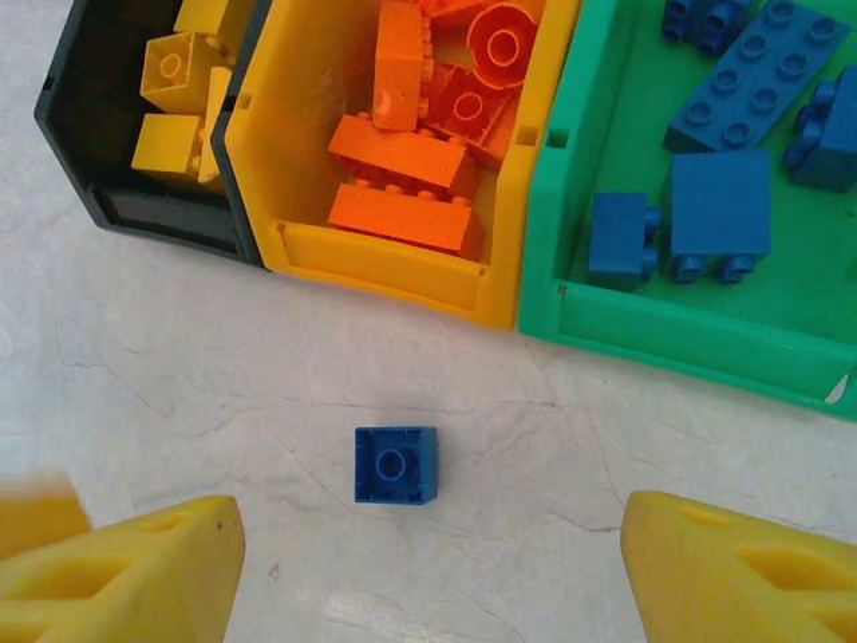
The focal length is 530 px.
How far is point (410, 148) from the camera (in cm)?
22.8
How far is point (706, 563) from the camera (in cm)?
6.7
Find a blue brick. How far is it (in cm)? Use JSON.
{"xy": [715, 190], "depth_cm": 18.7}
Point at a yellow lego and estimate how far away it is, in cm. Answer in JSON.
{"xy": [180, 63], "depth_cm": 27.3}
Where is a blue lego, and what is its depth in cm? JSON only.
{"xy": [759, 77], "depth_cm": 20.1}
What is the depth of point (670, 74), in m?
0.231
